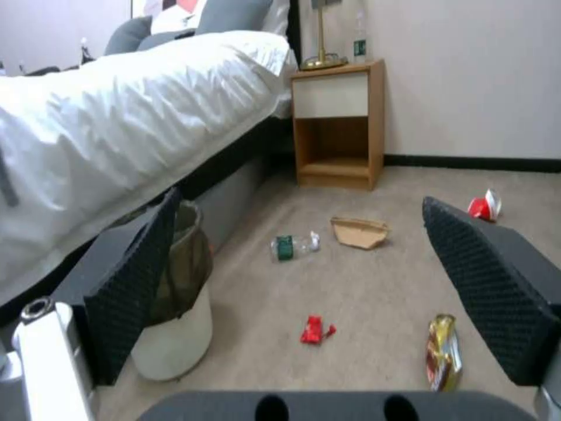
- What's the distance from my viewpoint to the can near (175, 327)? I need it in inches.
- 24.4 inches
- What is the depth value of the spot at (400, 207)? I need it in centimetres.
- 118.0 centimetres
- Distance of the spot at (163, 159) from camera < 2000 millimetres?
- Yes
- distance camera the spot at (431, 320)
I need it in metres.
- 0.712 metres
